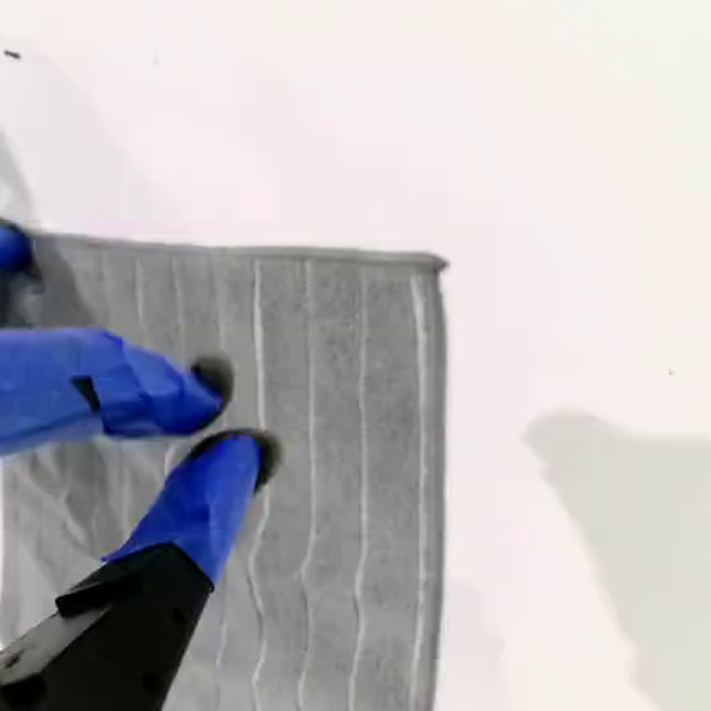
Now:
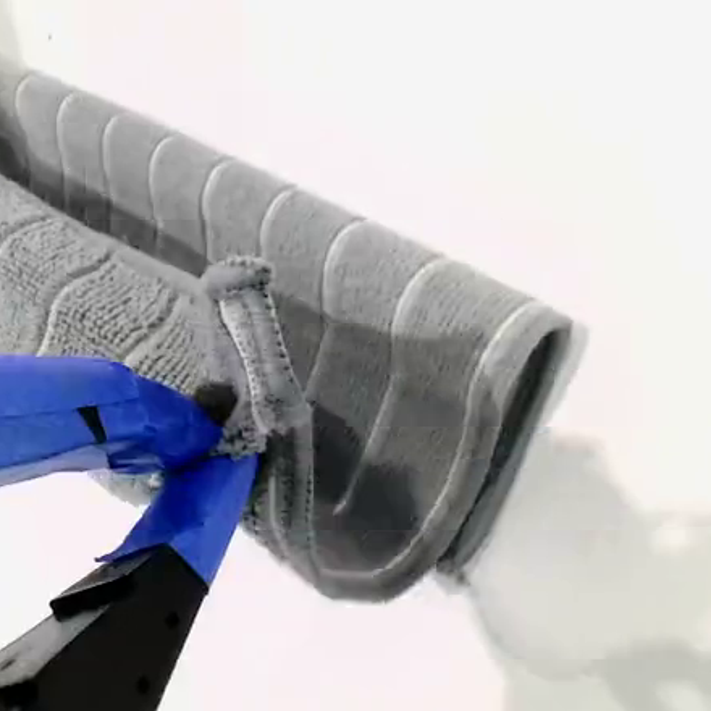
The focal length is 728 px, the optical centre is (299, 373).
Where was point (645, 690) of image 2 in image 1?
out of view
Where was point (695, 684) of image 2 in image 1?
out of view
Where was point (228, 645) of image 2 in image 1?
out of view
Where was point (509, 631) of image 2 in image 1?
out of view
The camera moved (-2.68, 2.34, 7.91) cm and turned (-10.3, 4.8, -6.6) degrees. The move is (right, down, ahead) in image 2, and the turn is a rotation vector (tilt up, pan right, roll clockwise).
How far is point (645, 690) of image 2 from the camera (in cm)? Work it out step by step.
In image 1: out of view, so can't triangulate
Depth by eye ≈ 18.1 cm
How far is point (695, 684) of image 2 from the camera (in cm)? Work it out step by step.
In image 1: out of view, so can't triangulate
Depth by eye ≈ 17.3 cm
